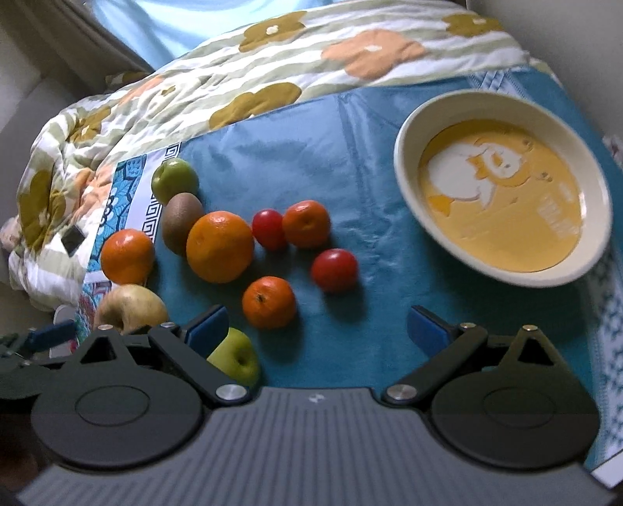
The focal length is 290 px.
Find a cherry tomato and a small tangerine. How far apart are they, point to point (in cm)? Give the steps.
Cherry tomato: pixel (334, 269), depth ≈ 20.0 cm
Small tangerine: pixel (268, 301), depth ≈ 19.4 cm
Gap in the image plane ≈ 5.0 cm
Depth gap = 20.0 - 19.4 = 0.6 cm
Distance = √(gap in the image plane² + depth gap²) = √(5.0² + 0.6²) = 5.0 cm
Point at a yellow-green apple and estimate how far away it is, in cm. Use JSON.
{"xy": [233, 355], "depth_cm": 17.1}
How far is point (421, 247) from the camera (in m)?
0.209
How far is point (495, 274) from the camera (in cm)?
15.5
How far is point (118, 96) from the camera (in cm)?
99.0
